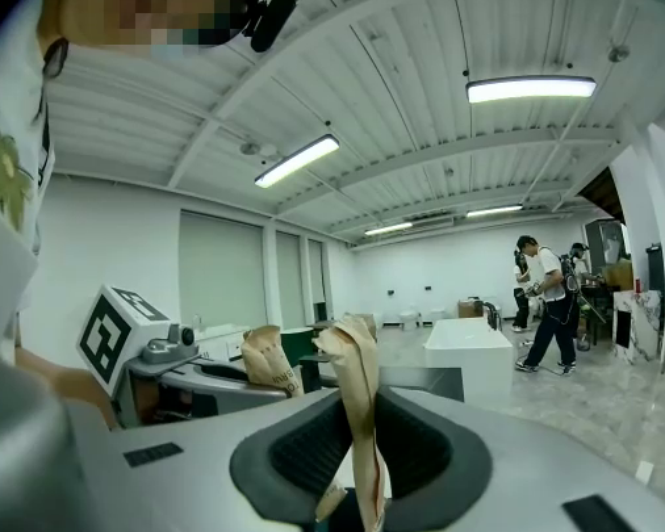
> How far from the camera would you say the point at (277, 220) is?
Approx. 443.0 cm
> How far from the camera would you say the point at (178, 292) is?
Approx. 266.3 cm
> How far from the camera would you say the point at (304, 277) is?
Approx. 487.5 cm
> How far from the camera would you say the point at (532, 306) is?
Approx. 348.3 cm
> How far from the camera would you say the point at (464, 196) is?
Approx. 372.0 cm
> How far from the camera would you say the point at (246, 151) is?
Approx. 194.9 cm
